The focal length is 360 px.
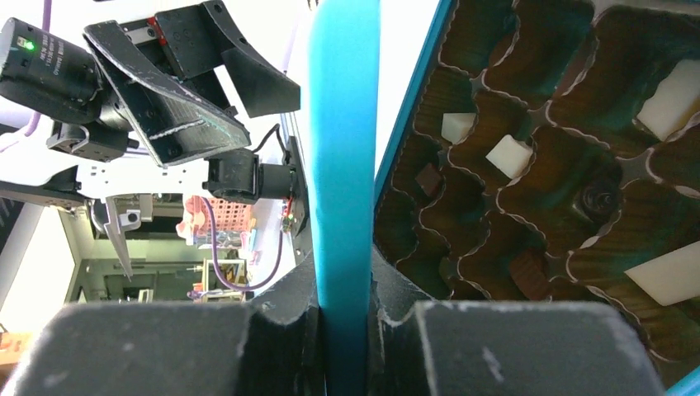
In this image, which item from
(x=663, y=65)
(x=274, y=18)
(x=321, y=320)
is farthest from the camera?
(x=274, y=18)

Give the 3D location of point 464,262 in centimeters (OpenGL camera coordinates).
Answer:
(6.1, -3.3, -18.7)

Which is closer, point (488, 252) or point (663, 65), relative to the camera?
point (663, 65)

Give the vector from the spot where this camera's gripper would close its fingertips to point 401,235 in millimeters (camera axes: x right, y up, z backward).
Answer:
(40, -9, -105)

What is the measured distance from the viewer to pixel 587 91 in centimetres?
13.9

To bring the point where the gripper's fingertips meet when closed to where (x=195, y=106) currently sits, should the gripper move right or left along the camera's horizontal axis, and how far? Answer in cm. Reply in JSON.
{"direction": "left", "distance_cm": 10.0}

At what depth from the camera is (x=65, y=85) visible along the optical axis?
0.285 m

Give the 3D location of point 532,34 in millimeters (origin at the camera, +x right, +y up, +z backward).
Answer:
(86, 77, -164)

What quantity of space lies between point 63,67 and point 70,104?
30 millimetres

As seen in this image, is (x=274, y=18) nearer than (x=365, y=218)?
No

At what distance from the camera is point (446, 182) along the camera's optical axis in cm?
21.2

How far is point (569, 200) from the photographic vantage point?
0.166 m

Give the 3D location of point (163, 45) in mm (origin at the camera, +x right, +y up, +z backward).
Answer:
(-145, 120, -278)

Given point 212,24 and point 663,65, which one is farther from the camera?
point 212,24

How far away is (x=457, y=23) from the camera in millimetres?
200

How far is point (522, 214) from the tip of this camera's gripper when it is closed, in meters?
0.082

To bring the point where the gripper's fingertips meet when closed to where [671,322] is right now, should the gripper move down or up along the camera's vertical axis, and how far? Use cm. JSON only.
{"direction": "down", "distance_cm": 2.5}

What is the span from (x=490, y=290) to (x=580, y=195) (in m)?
0.062

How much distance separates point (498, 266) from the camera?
0.186 metres

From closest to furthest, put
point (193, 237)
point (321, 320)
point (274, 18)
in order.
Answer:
point (321, 320)
point (274, 18)
point (193, 237)

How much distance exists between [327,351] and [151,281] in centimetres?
472.9

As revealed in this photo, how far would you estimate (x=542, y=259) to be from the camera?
0.565 ft

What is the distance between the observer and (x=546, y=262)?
17.0cm

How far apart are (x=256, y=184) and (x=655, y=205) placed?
551mm

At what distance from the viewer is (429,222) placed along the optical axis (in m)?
0.222

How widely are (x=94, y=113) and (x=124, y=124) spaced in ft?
0.081

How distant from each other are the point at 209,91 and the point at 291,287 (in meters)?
0.276
